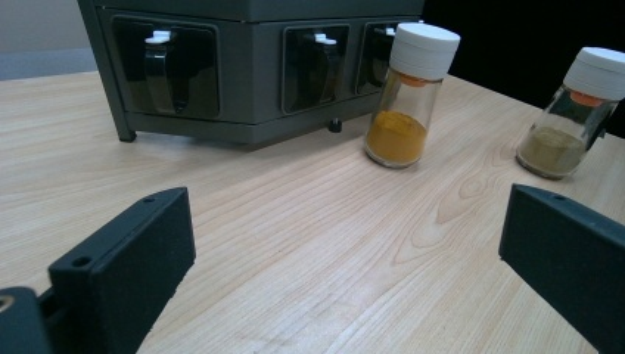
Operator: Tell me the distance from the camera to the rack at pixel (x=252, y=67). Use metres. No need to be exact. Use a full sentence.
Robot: The camera's distance to the rack at pixel (x=252, y=67) comes out to 0.33 m.
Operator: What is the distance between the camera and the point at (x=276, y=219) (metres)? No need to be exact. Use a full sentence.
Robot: The depth of the point at (x=276, y=219) is 0.32 m.
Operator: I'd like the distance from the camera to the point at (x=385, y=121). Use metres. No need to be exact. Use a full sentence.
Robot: The camera sees the point at (x=385, y=121) at a depth of 0.39 m.
